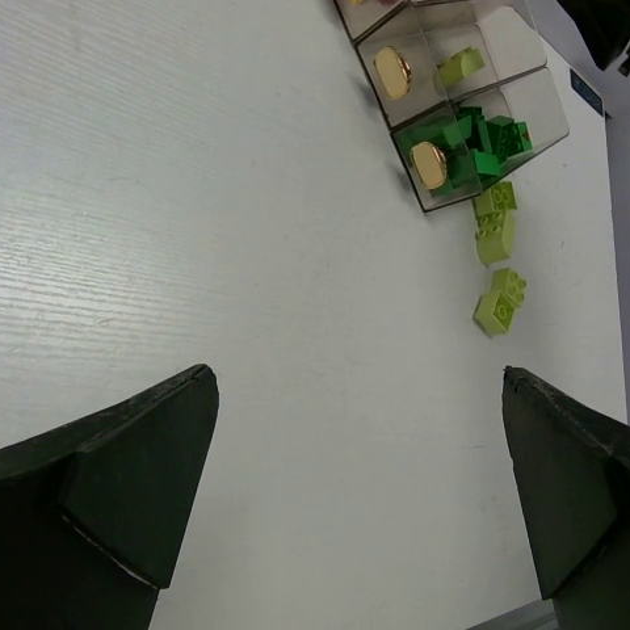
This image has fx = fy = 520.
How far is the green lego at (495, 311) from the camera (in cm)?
52.0
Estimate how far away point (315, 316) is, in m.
0.379
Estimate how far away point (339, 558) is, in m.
0.366
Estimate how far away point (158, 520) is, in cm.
11.0
